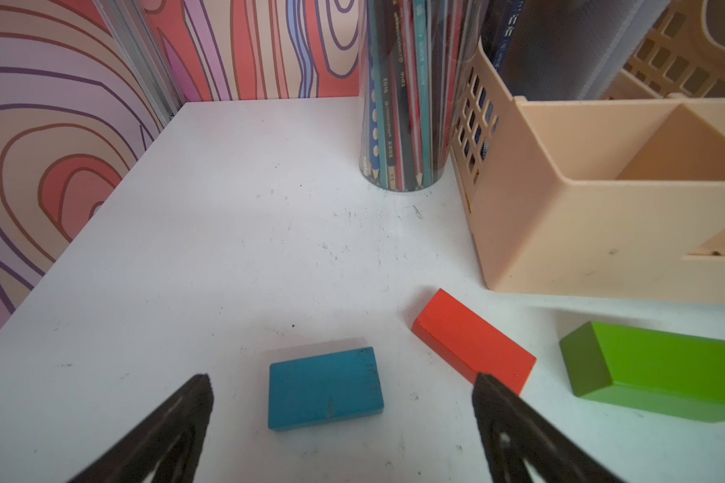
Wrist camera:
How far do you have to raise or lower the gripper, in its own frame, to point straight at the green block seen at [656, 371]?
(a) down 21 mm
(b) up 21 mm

a

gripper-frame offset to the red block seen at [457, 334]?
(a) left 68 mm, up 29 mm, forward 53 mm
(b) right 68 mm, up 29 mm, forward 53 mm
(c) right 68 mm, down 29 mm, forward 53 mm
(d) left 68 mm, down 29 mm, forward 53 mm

c

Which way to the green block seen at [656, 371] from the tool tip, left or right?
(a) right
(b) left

a

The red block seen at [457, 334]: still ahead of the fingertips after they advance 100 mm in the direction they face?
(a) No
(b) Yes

a

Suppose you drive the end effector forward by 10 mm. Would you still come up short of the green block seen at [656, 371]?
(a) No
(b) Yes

b

